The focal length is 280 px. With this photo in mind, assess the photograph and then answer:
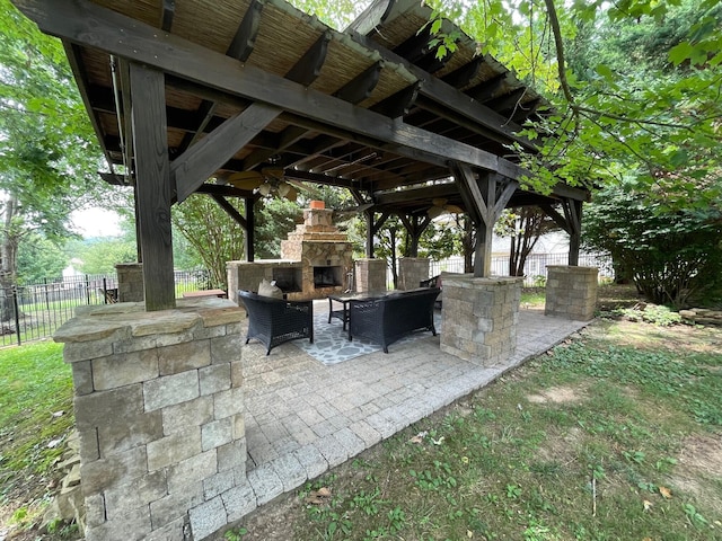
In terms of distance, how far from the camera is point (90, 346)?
128 cm

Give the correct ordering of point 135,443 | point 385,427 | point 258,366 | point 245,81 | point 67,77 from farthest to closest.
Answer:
point 67,77 → point 258,366 → point 385,427 → point 245,81 → point 135,443

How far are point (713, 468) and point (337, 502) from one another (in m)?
2.66

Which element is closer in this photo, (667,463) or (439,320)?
(667,463)

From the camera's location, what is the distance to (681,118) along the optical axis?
237 cm

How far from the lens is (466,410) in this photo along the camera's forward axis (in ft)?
8.73

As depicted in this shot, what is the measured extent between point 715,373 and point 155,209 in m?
5.99

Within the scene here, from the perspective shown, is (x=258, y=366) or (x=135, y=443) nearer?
(x=135, y=443)

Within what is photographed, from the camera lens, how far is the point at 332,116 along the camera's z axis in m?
2.24

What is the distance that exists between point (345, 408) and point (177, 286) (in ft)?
32.1

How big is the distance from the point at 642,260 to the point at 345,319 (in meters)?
7.10

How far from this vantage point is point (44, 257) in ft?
51.8

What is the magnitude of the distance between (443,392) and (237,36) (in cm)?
322

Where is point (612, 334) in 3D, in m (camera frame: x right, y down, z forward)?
(4.45, 1.13, 5.02)

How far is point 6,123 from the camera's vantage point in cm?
434

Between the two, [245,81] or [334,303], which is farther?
[334,303]

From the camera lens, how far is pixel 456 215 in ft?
34.7

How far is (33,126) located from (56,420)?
4.93m

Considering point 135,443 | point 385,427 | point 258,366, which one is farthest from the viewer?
point 258,366

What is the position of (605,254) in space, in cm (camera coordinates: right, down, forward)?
(674, -45, 781)

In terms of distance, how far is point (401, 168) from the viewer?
223 inches

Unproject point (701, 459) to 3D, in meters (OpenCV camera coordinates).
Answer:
(2.53, 1.41, 2.11)

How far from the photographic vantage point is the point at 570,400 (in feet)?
9.39
